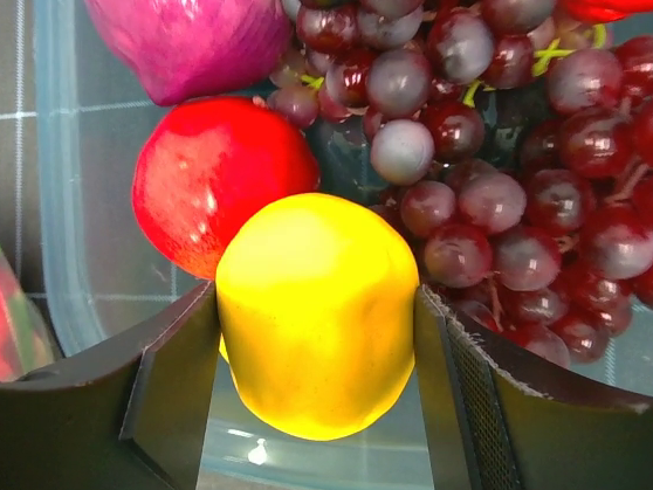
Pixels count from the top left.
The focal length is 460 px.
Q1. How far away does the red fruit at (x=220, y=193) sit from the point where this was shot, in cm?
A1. Approximately 16.0cm.

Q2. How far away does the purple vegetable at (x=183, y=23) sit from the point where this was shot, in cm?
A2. Approximately 15.0cm.

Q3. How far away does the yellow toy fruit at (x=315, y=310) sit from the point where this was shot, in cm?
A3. Approximately 12.1cm.

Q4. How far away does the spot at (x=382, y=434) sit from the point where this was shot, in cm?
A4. Approximately 22.1cm.

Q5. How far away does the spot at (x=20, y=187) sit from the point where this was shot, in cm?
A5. Approximately 27.0cm.

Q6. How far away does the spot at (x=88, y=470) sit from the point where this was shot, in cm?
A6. Approximately 6.6cm.

